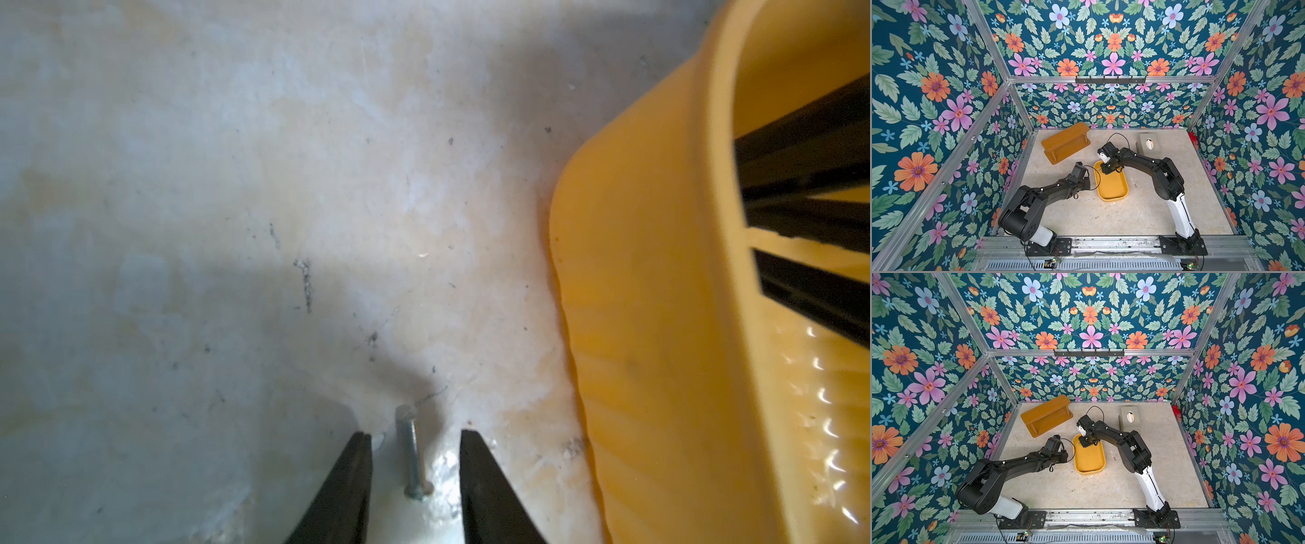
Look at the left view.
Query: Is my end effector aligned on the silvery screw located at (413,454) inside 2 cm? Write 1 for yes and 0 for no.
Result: 1
